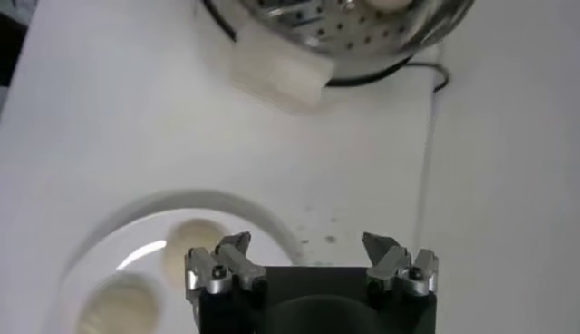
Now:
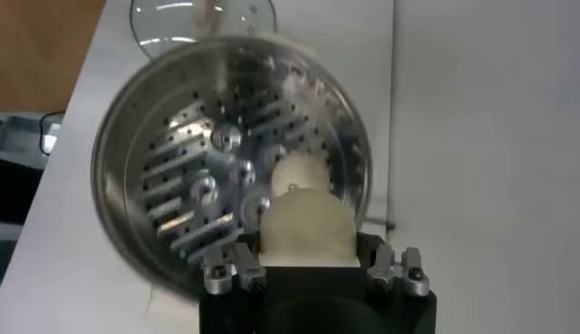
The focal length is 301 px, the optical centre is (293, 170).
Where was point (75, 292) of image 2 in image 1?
[101, 105]
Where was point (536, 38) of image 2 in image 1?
out of view
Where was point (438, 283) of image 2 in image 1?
[479, 148]
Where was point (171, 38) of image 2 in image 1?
out of view
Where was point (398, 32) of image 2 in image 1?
out of view
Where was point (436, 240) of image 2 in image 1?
[482, 106]
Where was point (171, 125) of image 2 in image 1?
out of view
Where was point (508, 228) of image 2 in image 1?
[550, 105]
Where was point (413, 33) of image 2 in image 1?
out of view
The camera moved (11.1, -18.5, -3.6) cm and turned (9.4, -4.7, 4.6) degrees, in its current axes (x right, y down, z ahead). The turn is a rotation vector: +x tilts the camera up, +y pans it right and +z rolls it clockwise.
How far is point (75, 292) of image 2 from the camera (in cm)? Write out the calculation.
Match in image 1: (101, 105)
Lens distortion: small
Without the rotation = (101, 105) rotated by (-9.4, 4.7, -4.6) degrees = (135, 171)
Parallax in y = 171 − 292 = -121 px
Pixels from centre = 171 − 170 = 1 px
Depth = (focal length × move down − pixels from centre × move ahead) ÷ parallax = (301 × (-18.5) − 1 × (-3.6)) ÷ (-121) = (-5568.5 − (-3.6)) ÷ (-121) = -5564.9 ÷ (-121) = 46.0 cm
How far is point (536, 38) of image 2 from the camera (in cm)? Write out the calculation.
Match in image 1: out of view, so can't triangulate
Depth ≈ 74.6 cm
